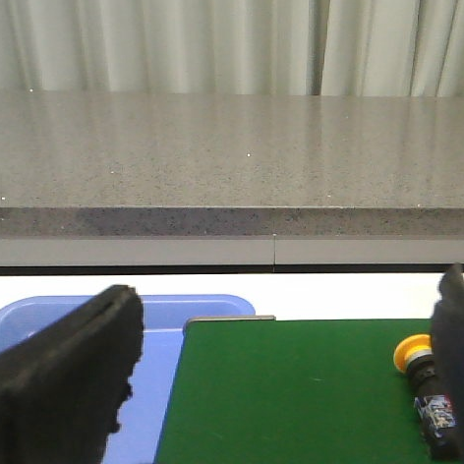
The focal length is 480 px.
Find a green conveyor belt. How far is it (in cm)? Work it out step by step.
Position in the image: (269, 392)
Opposite edges: (173, 391), (409, 391)
Size in the image = 409 - 173 = 236 px
Physical size ≈ 17.2 cm
Distance = focal length × physical size / size in the image = 480 × 17.2 / 236 = 35.0 cm
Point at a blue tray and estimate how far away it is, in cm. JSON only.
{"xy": [25, 317], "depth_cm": 49.9}
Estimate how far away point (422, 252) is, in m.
0.618
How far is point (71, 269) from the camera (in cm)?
60.9
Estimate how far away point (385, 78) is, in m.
1.109
